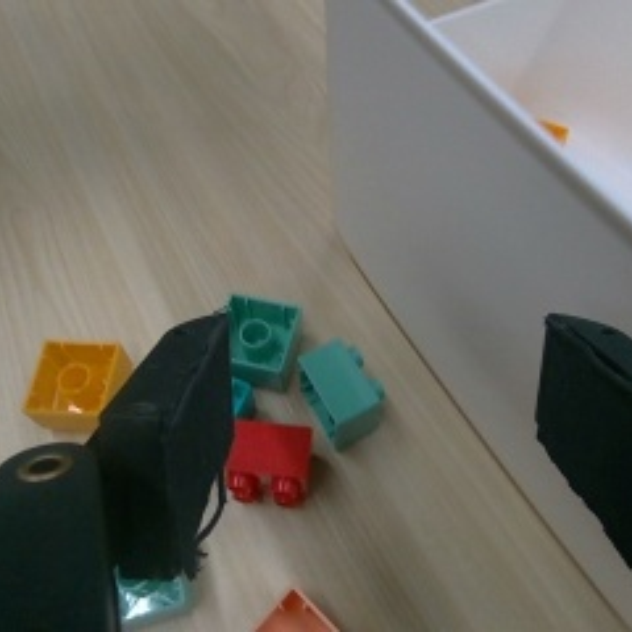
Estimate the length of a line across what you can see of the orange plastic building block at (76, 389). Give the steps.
Physical span ≈ 3.6 cm
Endpoints: (63, 430), (92, 342)
Apparent span = sqrt((92 - 63)^2 + (430 - 342)^2) = 93 px
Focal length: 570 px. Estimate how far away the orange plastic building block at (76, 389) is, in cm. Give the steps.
Depth = focal length * physical span / apparent span = 570 * 3.6 / 93 = 22.1 cm
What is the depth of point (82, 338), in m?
0.259
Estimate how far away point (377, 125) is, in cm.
18.1
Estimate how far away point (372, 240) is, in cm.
23.7
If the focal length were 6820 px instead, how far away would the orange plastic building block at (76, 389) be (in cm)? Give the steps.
Depth = focal length * physical span / apparent span = 6820 * 3.6 / 93 = 264.0 cm
